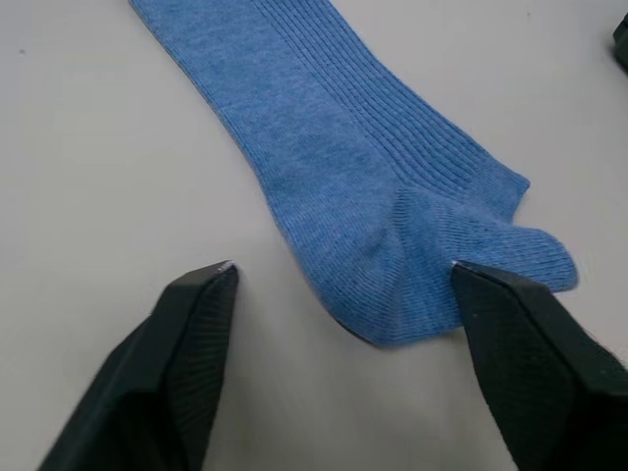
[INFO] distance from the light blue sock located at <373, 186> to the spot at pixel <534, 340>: 6.0 centimeters.
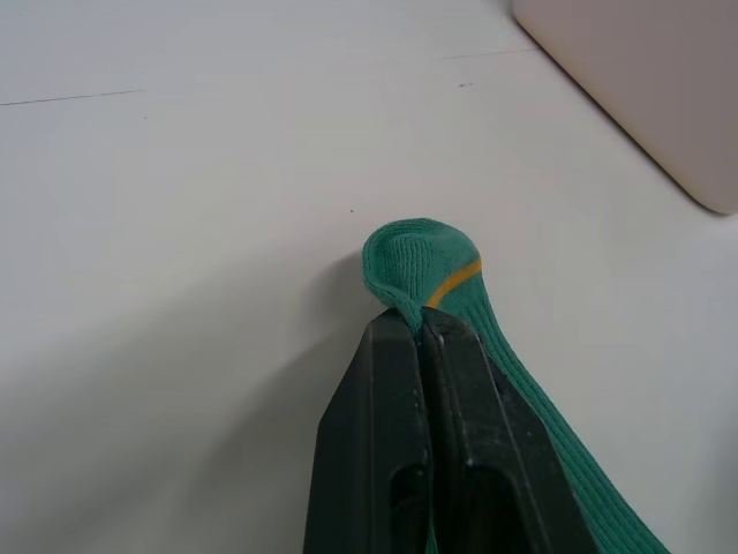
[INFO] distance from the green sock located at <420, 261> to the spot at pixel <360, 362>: 4.5 centimeters.
